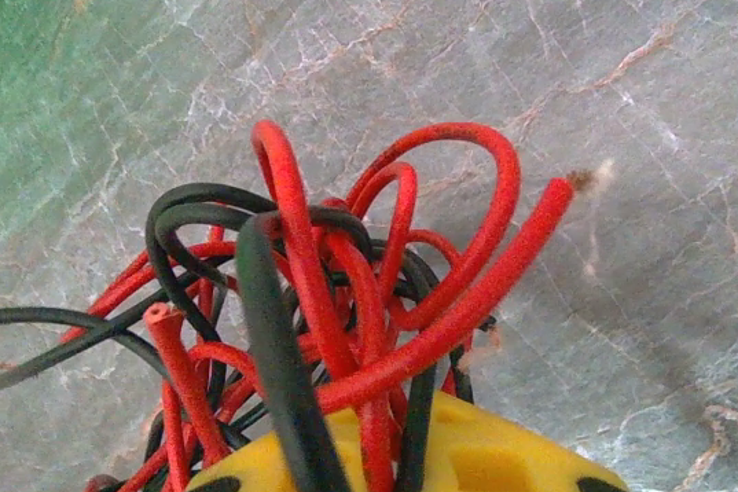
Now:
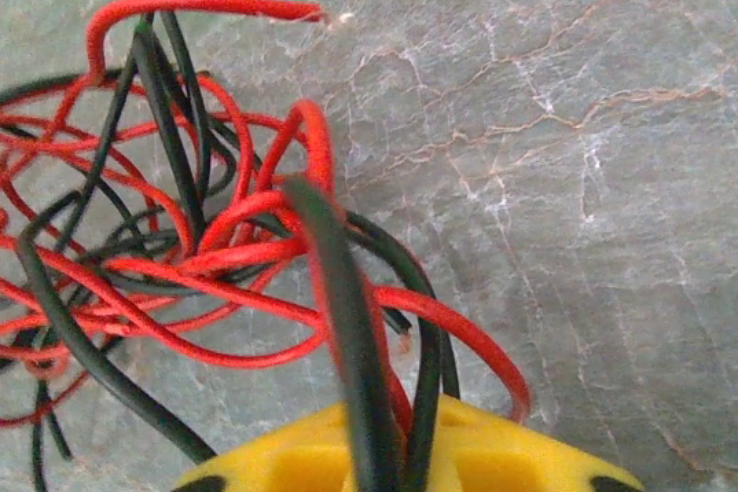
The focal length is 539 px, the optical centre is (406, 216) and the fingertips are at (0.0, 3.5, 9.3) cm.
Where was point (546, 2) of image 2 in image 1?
[331, 135]
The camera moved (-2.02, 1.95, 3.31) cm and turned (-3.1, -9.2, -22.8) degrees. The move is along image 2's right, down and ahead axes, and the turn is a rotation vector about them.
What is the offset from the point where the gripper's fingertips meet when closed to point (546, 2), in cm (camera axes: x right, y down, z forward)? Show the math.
In image 1: (331, 135)
Lens distortion: small
With the camera's turn undone = (331, 135) rotated by (3.1, 9.2, 22.8) degrees = (459, 100)
Disparity in y = 100 - 2 = 98 px
Pixels from centre = 100 - 216 = -116 px
Depth = (focal length * move down - pixels from centre * move ahead) / disparity = (539 * 1.95 - (-116) * 3.31) / 98 = (1051.05 - (-383.96)) / 98 = 1435.01 / 98 = 14.6 cm
Right of the camera = (x - centre x) * depth / focal length = (546 - 406) * 14.6 / 539 = 3.8 cm
Down from the camera = (y - centre y) * depth / focal length = (2 - 216) * 14.6 / 539 = -5.8 cm
Offset = (right, down, depth) - fingertips = (3.8, -5.8, 14.6) - (0.0, 3.5, 9.3) = (3.8, -9.3, 5.3) cm
Would the fingertips close on that exact spot? no
